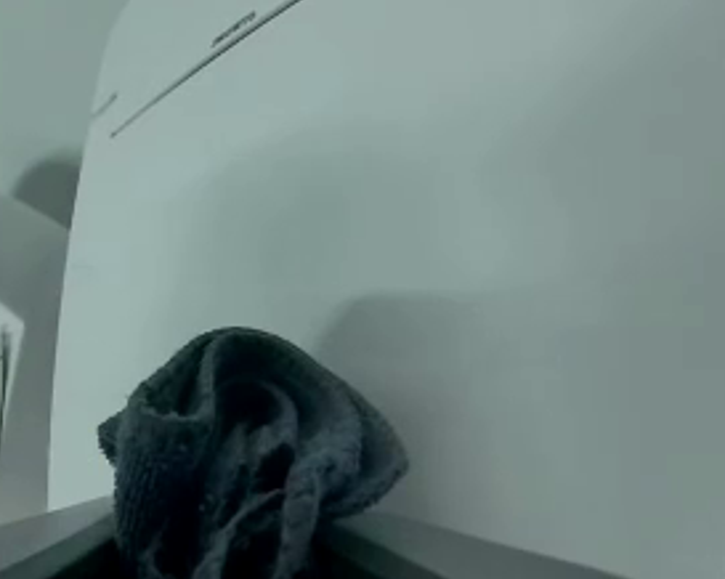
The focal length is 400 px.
- What is the distance between the camera and the bunched cloth at column 240, row 458?
Options: 4.9 in | 3.2 in
- 3.2 in
- What is the distance between the camera and point column 325, row 471?
Options: 8.9 in | 3.3 in | 5.4 in
- 3.3 in
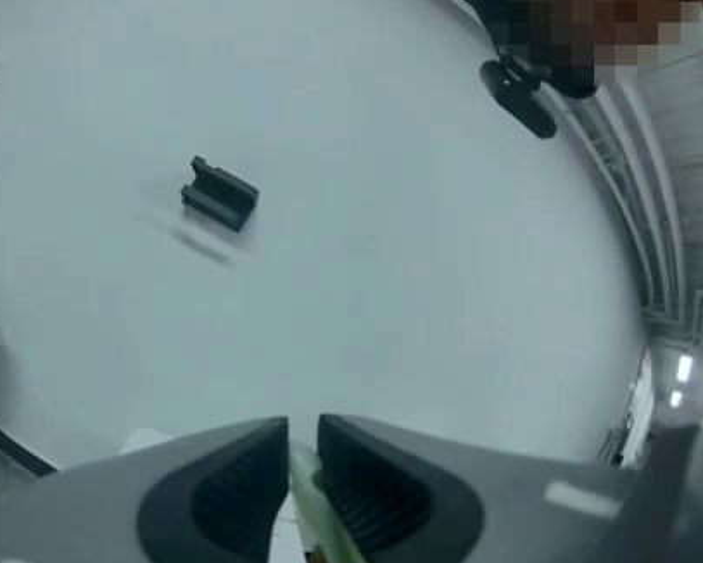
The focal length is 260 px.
- What is the distance between the camera and point column 223, row 63?
Options: 23.2 in | 10.9 in | 5.2 in
- 23.2 in
- What is the distance between the camera and point column 190, row 140?
Options: 22.2 in | 31.6 in
- 22.2 in
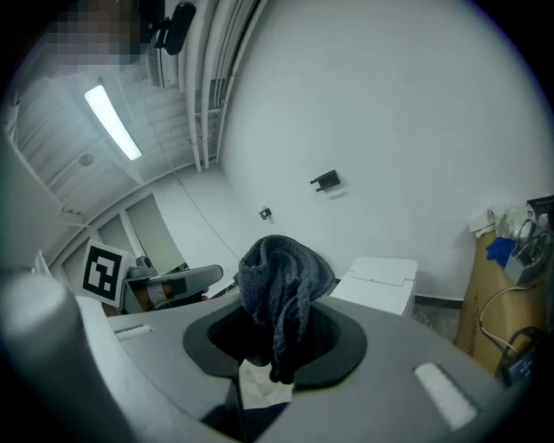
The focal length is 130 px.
- What is the distance between the camera and the cloth at column 281, row 278?
Options: 3.5 in | 1.6 in
- 3.5 in
- What is the distance between the camera and point column 365, row 202?
Options: 28.7 in | 16.6 in
- 28.7 in
